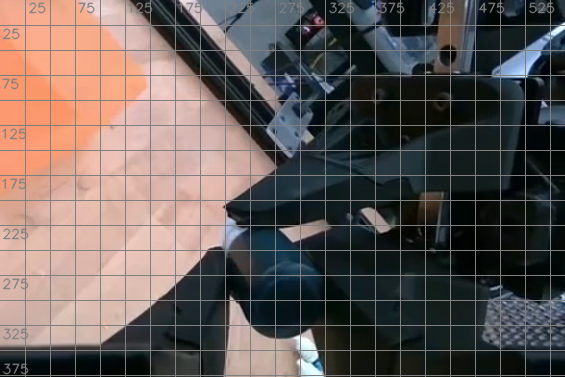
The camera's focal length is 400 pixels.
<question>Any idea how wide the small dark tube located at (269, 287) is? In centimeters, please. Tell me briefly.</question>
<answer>1.9 cm</answer>
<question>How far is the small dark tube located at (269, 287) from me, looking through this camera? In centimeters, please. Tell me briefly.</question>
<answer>Somewhere near 8.3 cm.</answer>
